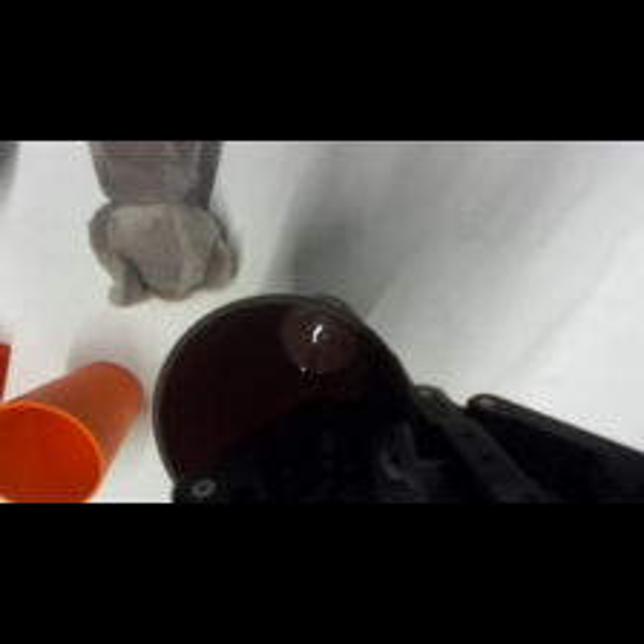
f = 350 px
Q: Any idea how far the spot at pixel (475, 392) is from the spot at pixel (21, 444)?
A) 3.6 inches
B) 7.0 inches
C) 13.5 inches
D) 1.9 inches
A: C
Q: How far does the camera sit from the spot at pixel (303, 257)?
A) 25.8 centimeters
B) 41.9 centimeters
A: A
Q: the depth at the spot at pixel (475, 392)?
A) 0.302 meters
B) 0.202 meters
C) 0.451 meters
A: A
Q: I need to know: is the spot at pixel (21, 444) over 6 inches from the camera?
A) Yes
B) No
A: A
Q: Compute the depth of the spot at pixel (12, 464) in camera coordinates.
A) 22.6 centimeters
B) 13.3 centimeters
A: A
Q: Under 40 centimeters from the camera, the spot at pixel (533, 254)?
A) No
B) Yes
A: B
